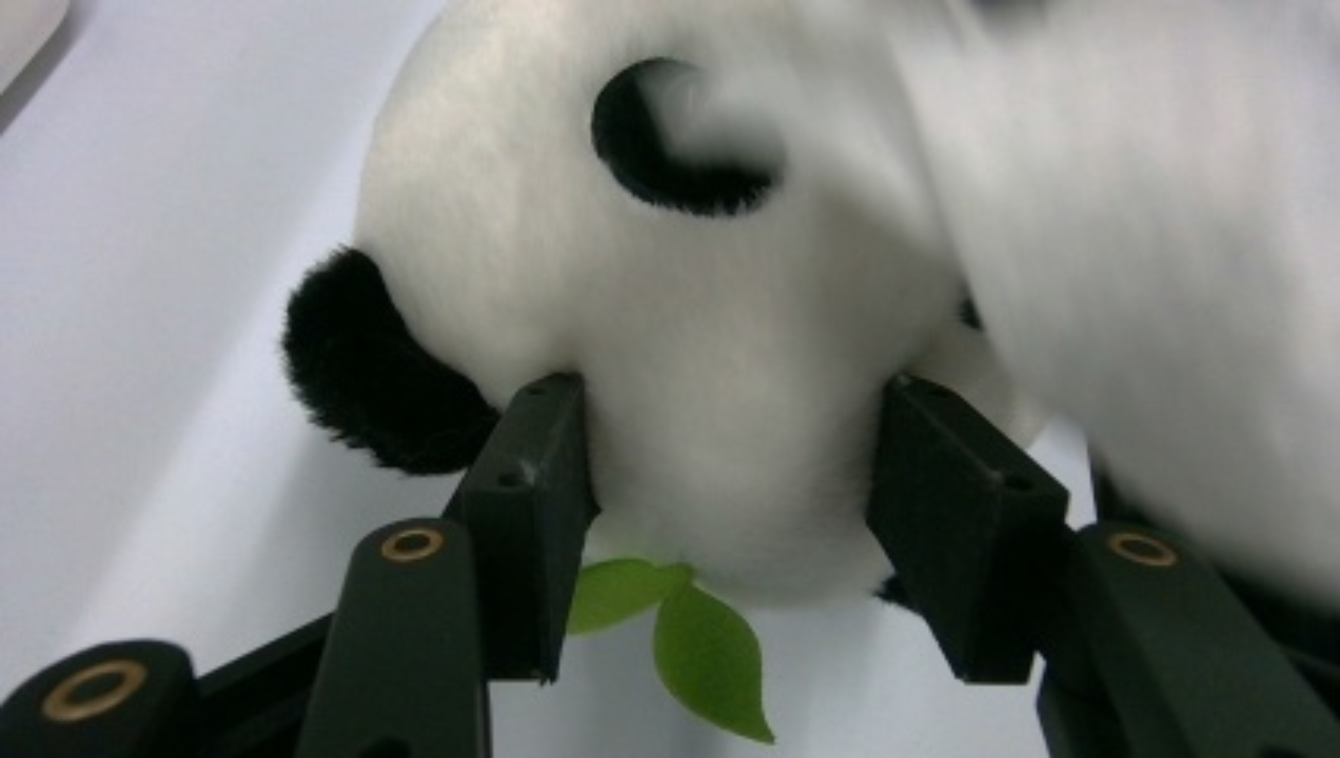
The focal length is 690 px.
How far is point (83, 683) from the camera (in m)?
0.05
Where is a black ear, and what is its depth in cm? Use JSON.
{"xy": [374, 380], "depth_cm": 8.9}
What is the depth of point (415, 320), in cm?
9.1
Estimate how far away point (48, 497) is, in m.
0.15
